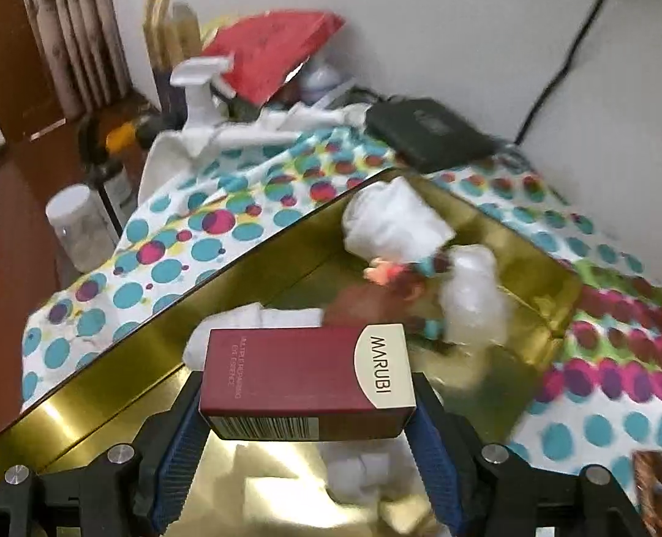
Question: Give a pixel on a dark red MARUBI box, and its distance along the optical axis in inches.
Answer: [309, 381], 4 inches

Question: Depth estimate for the spot at pixel [573, 509], please. In inches, please. Round it. Reply in plain English.
Answer: The distance between the lens and the spot at pixel [573, 509] is 2 inches.

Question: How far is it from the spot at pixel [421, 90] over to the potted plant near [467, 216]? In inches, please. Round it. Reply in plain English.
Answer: I can't answer that: there isn't a potted plant in the photo.

Question: Is the spot at pixel [277, 510] in excess of 14 inches from the lens?
Answer: no

